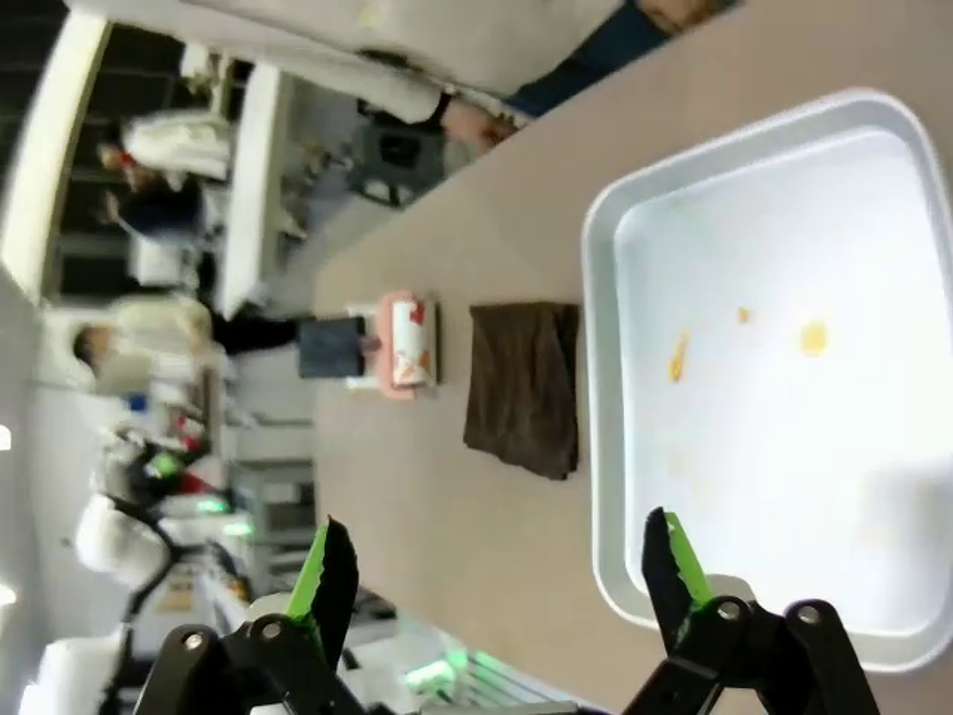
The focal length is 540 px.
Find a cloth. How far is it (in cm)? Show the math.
Pixel: (523, 386)
Opposite edges: (520, 466), (522, 302)
Apparent size = √((522 − 520)² + (466 − 302)²) = 164 px
Physical size ≈ 16.4 cm
Depth = focal length × physical size / apparent size = 540 × 16.4 / 164 = 54.0 cm
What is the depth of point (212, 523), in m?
2.099
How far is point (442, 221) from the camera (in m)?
0.688
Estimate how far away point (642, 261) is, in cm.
42.7
